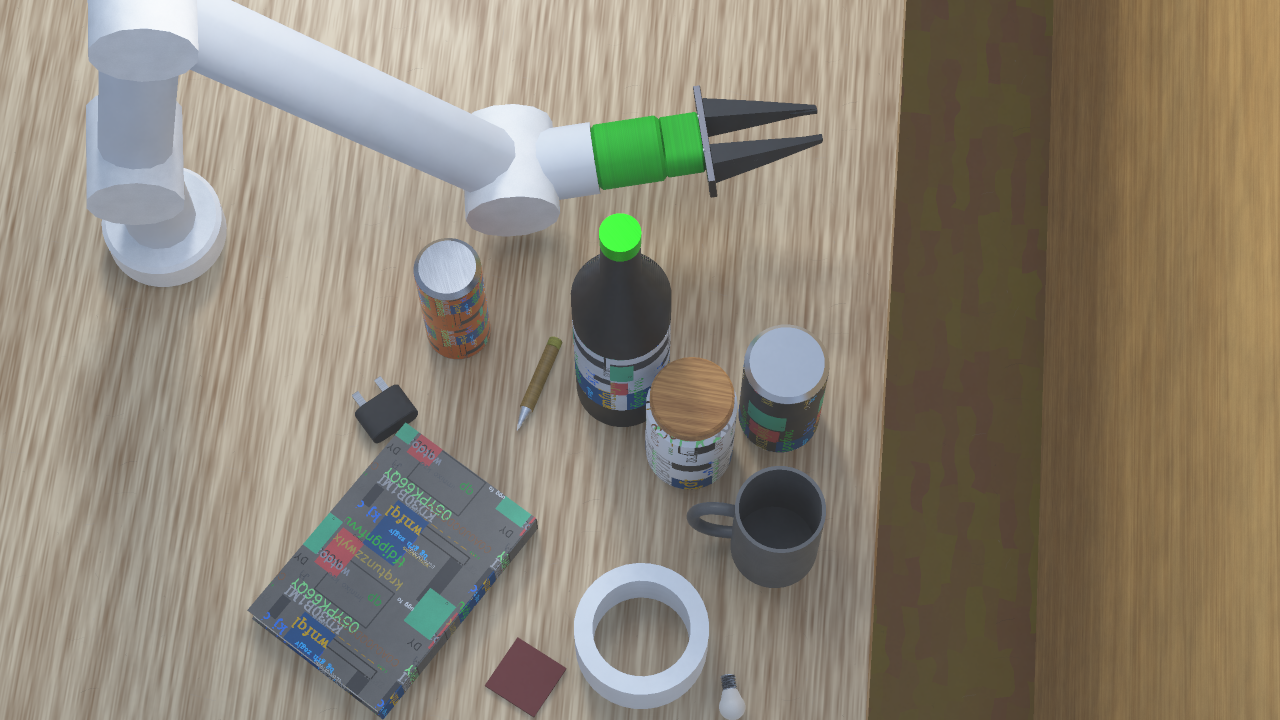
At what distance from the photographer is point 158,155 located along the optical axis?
1864mm

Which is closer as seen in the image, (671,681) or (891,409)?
(671,681)

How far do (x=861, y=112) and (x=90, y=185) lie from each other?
655mm

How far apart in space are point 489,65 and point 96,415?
0.450 metres

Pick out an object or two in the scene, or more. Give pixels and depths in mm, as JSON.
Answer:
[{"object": "charger", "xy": [384, 411], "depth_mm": 1972}]

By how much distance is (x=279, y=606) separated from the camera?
190.8cm

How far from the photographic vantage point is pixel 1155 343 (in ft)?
7.164

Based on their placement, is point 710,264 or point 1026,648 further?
point 1026,648

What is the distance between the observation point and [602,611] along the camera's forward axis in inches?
75.49

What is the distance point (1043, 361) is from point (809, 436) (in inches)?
39.75

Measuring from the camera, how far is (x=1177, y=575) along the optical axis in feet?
6.556

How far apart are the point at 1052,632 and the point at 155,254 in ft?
3.752

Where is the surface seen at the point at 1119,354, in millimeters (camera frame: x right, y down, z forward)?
(467, -5, 2373)

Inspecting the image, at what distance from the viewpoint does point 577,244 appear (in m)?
2.049

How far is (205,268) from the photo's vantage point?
2030mm

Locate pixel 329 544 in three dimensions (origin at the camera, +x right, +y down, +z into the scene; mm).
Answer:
(-245, 146, 1926)

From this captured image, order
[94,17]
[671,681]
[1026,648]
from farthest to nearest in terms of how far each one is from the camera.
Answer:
[1026,648]
[671,681]
[94,17]

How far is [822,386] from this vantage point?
1.876 meters
